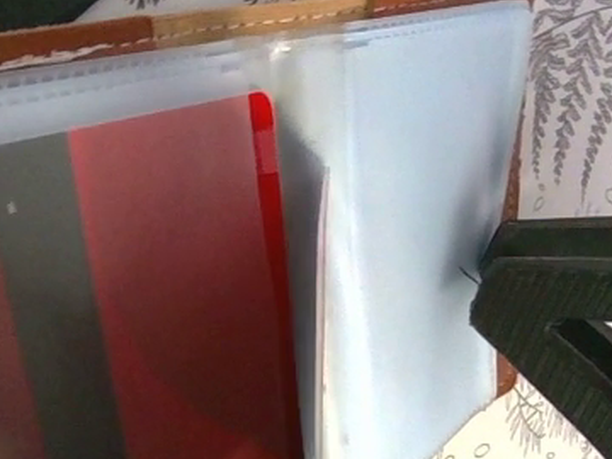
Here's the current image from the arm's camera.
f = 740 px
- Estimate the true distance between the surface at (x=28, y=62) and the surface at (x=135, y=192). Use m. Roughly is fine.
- Approx. 0.02m.
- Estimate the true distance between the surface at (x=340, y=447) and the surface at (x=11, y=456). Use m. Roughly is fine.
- Approx. 0.07m.
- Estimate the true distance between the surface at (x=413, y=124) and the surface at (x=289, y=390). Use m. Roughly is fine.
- Approx. 0.05m.
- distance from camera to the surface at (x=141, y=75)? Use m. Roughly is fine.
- Approx. 0.09m.
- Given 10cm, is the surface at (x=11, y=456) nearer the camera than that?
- Yes.
